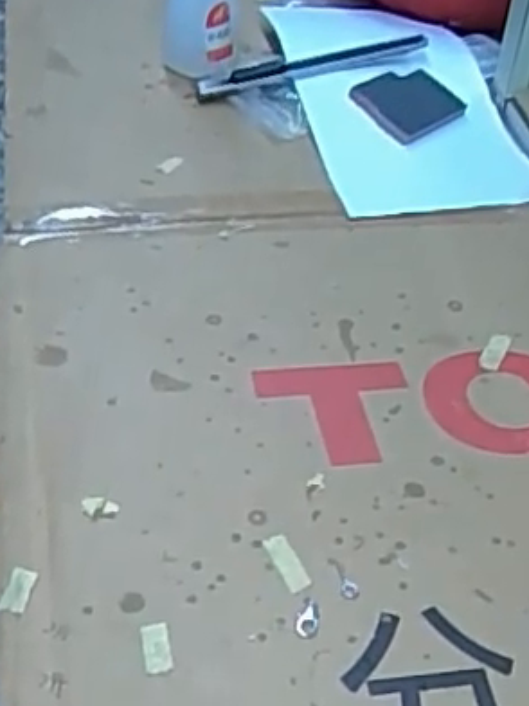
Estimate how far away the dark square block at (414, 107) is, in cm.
52.0
